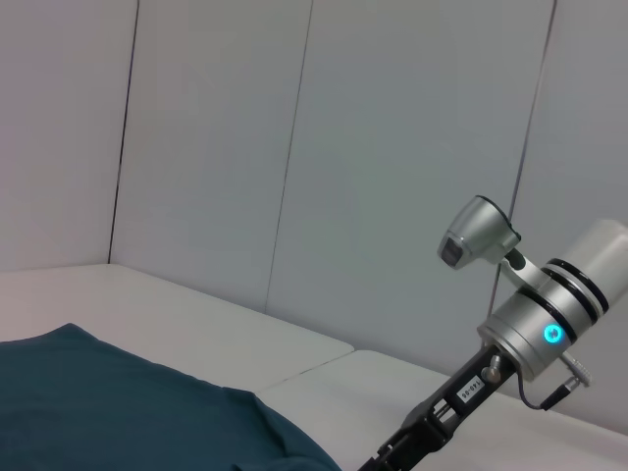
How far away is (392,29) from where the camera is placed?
93.1 centimetres

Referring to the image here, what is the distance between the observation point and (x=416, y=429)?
487 mm

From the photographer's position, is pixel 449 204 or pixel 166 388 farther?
pixel 449 204

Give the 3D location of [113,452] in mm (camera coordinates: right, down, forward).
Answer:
(-169, 186, 525)

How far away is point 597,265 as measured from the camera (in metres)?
0.511

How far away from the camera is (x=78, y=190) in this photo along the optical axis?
1.149 m

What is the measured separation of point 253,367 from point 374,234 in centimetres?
30.2

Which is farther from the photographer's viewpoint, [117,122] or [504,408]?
[117,122]

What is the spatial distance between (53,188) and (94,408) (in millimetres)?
616

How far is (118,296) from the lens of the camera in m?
1.024

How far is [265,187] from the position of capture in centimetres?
106.4

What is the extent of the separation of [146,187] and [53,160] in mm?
181

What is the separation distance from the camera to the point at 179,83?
1.148 metres

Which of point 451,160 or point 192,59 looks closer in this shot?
point 451,160

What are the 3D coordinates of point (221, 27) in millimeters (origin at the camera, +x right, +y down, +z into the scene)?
(-157, -386, 1097)

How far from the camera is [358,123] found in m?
0.965

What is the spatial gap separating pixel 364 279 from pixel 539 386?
0.981 feet

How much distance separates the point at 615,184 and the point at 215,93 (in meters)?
0.686

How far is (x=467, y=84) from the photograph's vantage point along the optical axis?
2.863 ft

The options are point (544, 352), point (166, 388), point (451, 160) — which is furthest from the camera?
point (451, 160)

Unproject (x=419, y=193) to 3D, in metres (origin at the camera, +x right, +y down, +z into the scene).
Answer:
(0.172, -0.069, 0.915)

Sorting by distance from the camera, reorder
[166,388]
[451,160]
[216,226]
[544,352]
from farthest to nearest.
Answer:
[216,226], [451,160], [166,388], [544,352]

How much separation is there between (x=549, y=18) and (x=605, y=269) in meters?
0.452
